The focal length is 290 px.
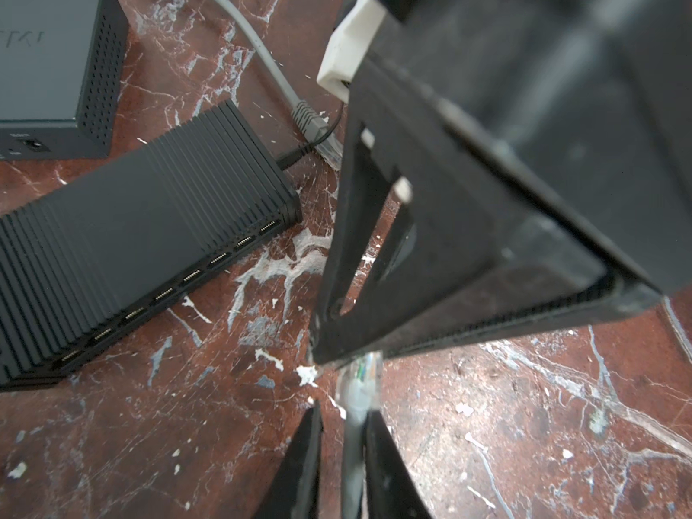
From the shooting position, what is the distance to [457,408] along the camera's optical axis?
15.0cm

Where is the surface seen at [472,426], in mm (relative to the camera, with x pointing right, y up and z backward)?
(63, -79, -148)

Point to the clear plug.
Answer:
(363, 375)

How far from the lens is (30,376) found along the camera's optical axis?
4.51 inches

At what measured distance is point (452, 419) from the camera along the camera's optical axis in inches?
5.83

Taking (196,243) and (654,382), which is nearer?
(196,243)

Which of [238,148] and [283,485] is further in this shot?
[238,148]

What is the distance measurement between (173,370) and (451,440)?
0.140 meters

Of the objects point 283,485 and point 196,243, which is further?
point 196,243

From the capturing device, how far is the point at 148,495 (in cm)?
12.6

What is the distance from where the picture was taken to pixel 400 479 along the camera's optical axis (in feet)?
0.213

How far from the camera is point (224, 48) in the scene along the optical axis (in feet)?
0.646

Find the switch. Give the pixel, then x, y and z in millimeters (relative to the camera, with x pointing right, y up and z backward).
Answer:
[109, 251], at (-105, 3, -127)

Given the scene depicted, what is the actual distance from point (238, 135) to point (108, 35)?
11.1 centimetres

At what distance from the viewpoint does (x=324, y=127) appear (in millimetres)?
172

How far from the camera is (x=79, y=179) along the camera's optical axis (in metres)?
0.135

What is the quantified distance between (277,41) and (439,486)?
0.269m

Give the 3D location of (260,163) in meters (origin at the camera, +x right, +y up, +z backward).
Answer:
(-0.043, 0.045, -0.145)

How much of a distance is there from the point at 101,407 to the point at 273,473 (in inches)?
3.33
